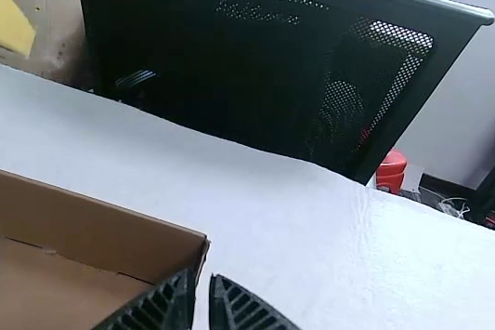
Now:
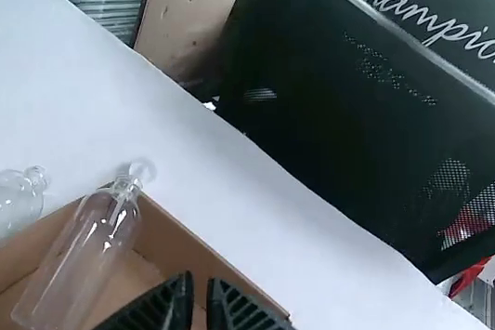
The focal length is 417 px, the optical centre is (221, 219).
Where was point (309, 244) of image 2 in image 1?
[220, 181]
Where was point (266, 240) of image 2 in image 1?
[172, 191]
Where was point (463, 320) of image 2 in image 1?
[393, 205]
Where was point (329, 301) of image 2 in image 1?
[257, 228]
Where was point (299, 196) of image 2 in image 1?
[197, 142]
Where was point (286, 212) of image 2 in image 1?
[187, 159]
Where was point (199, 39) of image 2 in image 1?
[64, 48]
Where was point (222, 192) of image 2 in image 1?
[110, 159]
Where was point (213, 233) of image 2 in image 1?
[110, 200]
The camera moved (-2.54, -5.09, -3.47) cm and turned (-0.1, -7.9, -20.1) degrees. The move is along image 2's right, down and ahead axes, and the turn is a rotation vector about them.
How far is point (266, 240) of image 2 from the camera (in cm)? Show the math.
In image 1: (172, 191)
Lens distortion: small
Without the rotation = (172, 191) rotated by (0.1, 7.9, 20.1) degrees = (241, 185)
Shift in y = 185 - 240 = -55 px
Pixels from centre = 185 - 219 = -34 px
Depth = (focal length × move down - pixels from centre × move ahead) / shift = (417 × (-5.09) - (-34) × (-3.47)) / (-55) = (-2122.53 - 117.98) / (-55) = -2240.51 / (-55) = 40.7 cm
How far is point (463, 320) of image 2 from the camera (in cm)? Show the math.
In image 1: (393, 205)
Lens distortion: small
Without the rotation = (393, 205) rotated by (0.1, 7.9, 20.1) degrees = (458, 278)
Shift in y = 278 - 320 = -42 px
Pixels from centre = 278 - 219 = 59 px
Depth = (focal length × move down - pixels from centre × move ahead) / shift = (417 × (-5.09) - 59 × (-3.47)) / (-42) = (-2122.53 - (-204.73)) / (-42) = -1917.8 / (-42) = 45.7 cm
